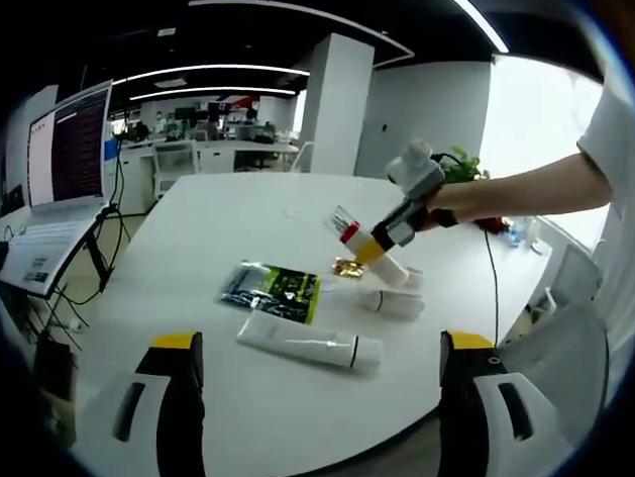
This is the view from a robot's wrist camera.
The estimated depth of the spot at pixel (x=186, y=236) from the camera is 45.4 cm.
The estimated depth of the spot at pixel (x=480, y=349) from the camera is 6.7 cm.
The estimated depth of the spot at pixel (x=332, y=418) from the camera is 17.4 cm.
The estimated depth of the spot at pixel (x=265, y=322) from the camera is 28.2 cm.
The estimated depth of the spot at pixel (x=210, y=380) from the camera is 19.0 cm.
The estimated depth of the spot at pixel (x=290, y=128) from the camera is 548.7 cm.
